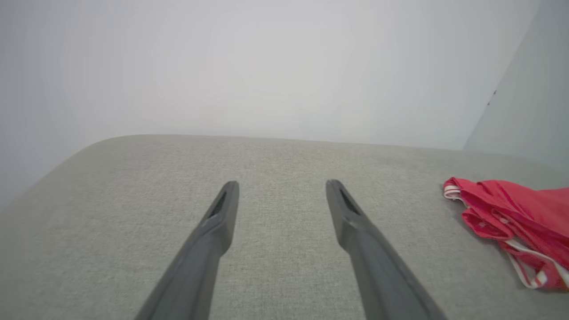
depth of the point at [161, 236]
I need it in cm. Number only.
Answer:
22.7
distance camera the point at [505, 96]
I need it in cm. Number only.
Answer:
64.3
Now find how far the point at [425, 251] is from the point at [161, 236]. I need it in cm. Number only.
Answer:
28.2
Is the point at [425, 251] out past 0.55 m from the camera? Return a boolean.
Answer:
False
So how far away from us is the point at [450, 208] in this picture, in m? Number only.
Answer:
0.291
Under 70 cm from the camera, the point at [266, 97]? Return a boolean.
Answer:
True
